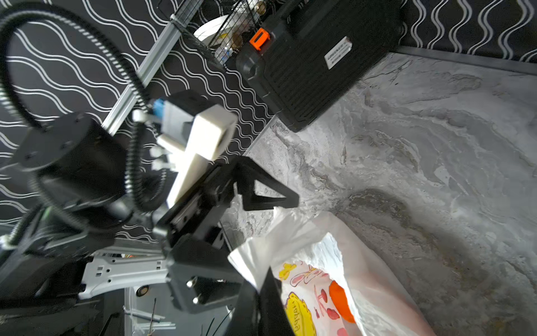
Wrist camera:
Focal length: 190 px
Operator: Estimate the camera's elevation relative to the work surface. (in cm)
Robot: About 46.7 cm.
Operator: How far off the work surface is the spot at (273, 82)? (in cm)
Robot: About 20.0 cm.
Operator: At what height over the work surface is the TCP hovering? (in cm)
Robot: About 37.8 cm.
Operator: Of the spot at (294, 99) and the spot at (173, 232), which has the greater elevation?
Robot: The spot at (173, 232).
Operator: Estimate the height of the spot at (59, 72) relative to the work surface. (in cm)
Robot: About 49.1 cm.
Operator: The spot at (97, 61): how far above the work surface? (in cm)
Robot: About 45.4 cm.
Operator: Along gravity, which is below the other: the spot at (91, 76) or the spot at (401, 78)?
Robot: The spot at (401, 78).
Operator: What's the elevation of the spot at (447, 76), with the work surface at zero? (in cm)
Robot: About 0.0 cm.
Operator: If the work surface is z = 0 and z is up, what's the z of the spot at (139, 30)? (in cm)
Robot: About 42.6 cm.
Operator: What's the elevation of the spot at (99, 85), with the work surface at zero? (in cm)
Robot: About 43.1 cm.
